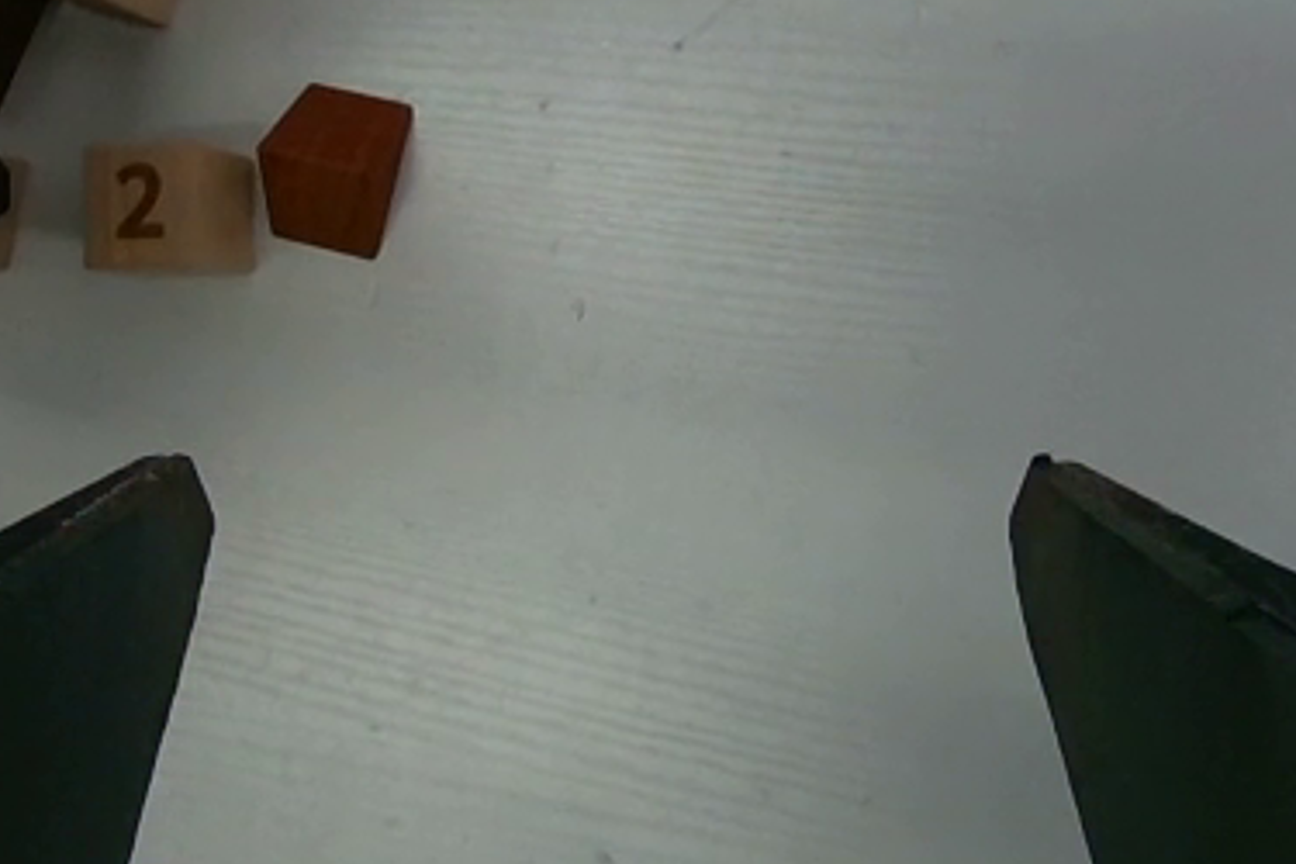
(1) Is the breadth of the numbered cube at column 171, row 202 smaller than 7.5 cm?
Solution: yes
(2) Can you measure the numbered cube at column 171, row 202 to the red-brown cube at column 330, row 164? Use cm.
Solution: 3.8 cm
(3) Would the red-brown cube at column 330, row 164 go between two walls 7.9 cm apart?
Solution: yes
